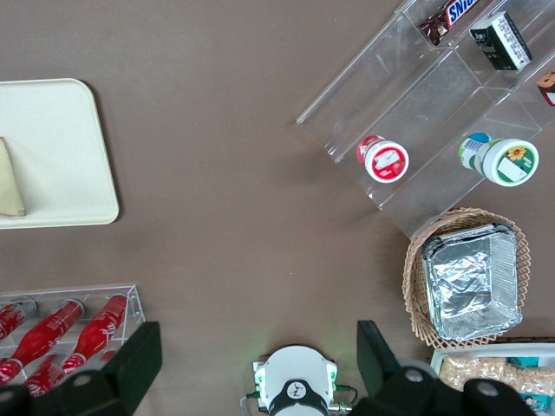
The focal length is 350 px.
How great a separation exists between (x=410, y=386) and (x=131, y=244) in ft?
2.15

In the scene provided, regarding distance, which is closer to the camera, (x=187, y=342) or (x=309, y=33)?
(x=309, y=33)

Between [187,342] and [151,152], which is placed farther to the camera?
[187,342]

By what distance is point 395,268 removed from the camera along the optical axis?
27.09 inches

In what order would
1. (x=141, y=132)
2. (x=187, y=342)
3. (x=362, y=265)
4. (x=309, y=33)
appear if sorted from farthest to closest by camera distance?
(x=187, y=342) > (x=362, y=265) > (x=141, y=132) > (x=309, y=33)

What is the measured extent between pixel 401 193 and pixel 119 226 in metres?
0.52

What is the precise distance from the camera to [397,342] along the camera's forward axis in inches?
30.37

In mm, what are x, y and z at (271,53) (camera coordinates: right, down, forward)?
(-18, -244, 553)

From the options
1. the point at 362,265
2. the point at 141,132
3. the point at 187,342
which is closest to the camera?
the point at 141,132

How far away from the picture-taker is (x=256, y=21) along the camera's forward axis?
21.19 inches

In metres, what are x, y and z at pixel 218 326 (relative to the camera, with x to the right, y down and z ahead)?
(-0.135, 0.256, 0.730)

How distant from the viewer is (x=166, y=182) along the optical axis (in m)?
0.62

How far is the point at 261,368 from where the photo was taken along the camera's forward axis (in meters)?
0.74

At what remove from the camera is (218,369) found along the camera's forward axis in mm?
770

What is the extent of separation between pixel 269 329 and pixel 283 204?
285 mm

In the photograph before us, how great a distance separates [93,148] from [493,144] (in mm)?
603

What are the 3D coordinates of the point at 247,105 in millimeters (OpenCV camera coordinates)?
(-59, -169, 579)

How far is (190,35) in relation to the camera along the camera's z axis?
0.54 metres

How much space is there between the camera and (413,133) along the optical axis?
598 millimetres

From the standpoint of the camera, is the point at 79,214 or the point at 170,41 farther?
the point at 79,214

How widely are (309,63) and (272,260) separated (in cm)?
36.4

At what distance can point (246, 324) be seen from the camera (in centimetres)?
73.0

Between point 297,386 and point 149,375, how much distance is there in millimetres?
664
